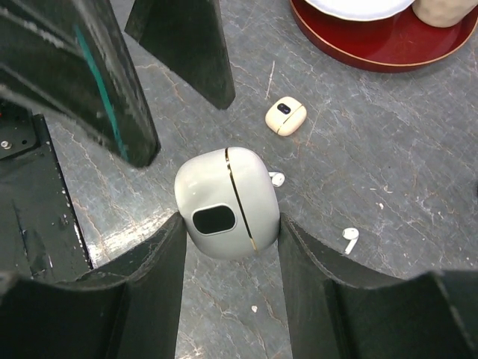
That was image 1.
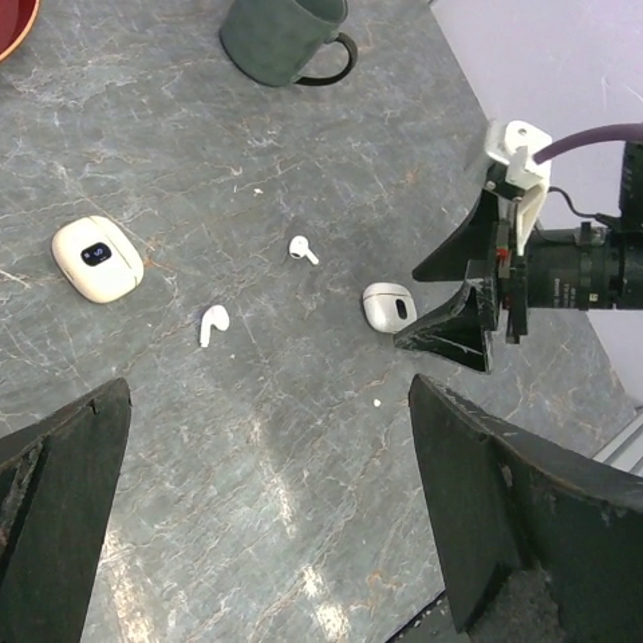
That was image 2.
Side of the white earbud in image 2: left.
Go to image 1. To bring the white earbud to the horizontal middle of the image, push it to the left.
